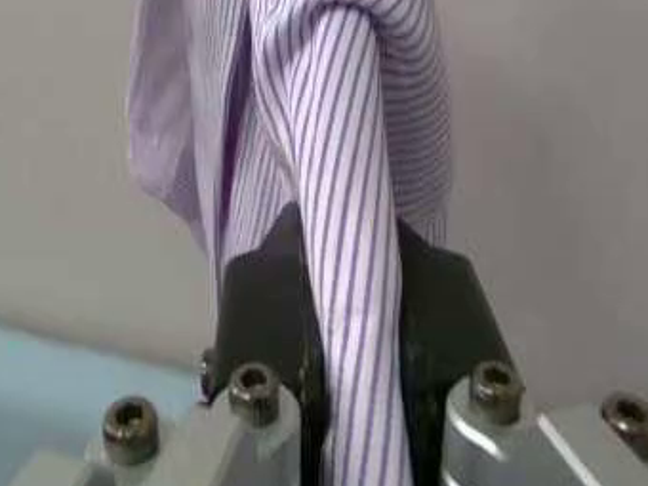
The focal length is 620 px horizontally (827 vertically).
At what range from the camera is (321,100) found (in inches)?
4.97

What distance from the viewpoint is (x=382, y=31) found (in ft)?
0.449

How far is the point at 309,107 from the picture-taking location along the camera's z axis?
12.7 cm

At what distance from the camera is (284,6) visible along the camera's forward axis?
13.2 centimetres

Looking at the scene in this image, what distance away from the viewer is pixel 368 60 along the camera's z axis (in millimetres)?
131
